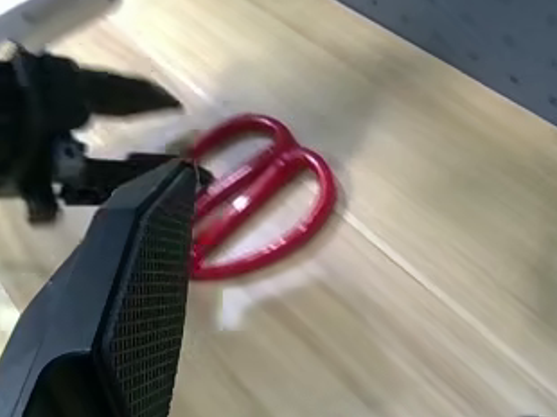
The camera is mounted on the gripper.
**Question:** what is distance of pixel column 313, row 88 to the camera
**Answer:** 40.2cm

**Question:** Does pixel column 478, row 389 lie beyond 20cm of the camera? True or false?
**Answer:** true

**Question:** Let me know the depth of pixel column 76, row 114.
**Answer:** 31.8cm

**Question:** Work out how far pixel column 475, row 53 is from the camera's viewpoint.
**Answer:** 35.9cm

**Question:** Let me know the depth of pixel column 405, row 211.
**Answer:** 33.7cm

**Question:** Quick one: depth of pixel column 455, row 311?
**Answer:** 30.2cm

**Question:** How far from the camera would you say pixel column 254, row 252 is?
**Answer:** 34.8cm

